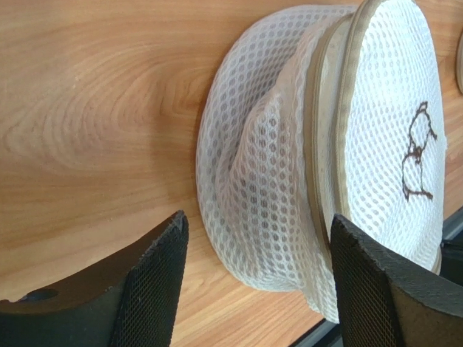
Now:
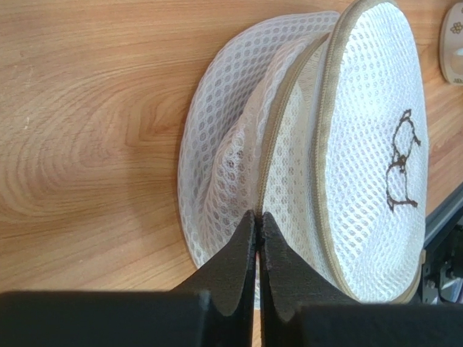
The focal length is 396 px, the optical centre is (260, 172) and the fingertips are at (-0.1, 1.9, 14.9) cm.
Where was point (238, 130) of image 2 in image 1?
[271, 99]
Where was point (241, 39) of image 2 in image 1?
[267, 21]
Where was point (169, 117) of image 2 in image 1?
[200, 94]
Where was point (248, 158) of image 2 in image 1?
[281, 127]
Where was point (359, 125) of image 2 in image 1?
[377, 112]
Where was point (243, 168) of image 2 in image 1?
[274, 136]
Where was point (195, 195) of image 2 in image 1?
[214, 165]
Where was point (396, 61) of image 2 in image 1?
[413, 53]
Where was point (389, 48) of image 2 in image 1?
[406, 39]
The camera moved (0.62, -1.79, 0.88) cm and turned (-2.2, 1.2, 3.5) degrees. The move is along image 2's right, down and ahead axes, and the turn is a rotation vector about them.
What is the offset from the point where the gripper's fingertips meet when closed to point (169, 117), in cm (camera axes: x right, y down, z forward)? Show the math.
In image 1: (200, 94)
Lens distortion: small
Without the rotation = (200, 94) rotated by (2.2, -1.2, -3.5) degrees = (186, 82)
Shift in y = 82 − 117 = -35 px
Pixels from centre = 82 − 172 = -90 px
Depth = (focal length × move down − pixels from centre × move ahead) ÷ shift = (396 × (-1.79) − (-90) × 0.88) ÷ (-35) = (-708.84 − (-79.2)) ÷ (-35) = -629.64 ÷ (-35) = 18.0 cm
Right of the camera = (x − centre x) × depth ÷ focal length = (169 − 260) × 18.0 ÷ 396 = -4.1 cm
Down from the camera = (y − centre y) × depth ÷ focal length = (117 − 172) × 18.0 ÷ 396 = -2.5 cm
Offset = (right, down, depth) − fingertips = (-4.1, -2.5, 18.0) − (-0.1, 1.9, 14.9) = (-4.0, -4.4, 3.1) cm
Between the fingers? no
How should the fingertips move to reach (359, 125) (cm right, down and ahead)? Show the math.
In image 1: (377, 112)
Lens distortion: small
Without the rotation = (377, 112) rotated by (2.2, -1.2, -3.5) degrees = (364, 90)
Shift in y = 90 − 125 = -35 px
Pixels from centre = 90 − 172 = -82 px
Depth = (focal length × move down − pixels from centre × move ahead) ÷ shift = (396 × (-1.79) − (-82) × 0.88) ÷ (-35) = (-708.84 − (-72.16)) ÷ (-35) = -636.68 ÷ (-35) = 18.2 cm
Right of the camera = (x − centre x) × depth ÷ focal length = (359 − 260) × 18.2 ÷ 396 = 4.5 cm
Down from the camera = (y − centre y) × depth ÷ focal length = (125 − 172) × 18.2 ÷ 396 = -2.2 cm
Offset = (right, down, depth) − fingertips = (4.5, -2.2, 18.2) − (-0.1, 1.9, 14.9) = (4.6, -4.1, 3.3) cm
Between the fingers? no
